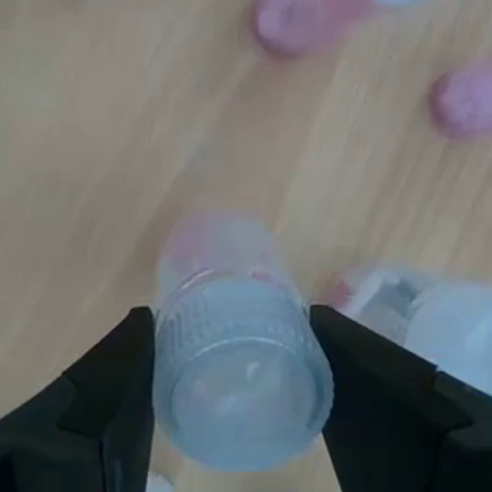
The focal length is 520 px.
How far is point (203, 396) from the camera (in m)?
0.085
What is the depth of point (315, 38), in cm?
15.0
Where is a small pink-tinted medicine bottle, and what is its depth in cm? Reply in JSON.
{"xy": [234, 346], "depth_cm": 8.4}
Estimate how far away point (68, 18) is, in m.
0.146
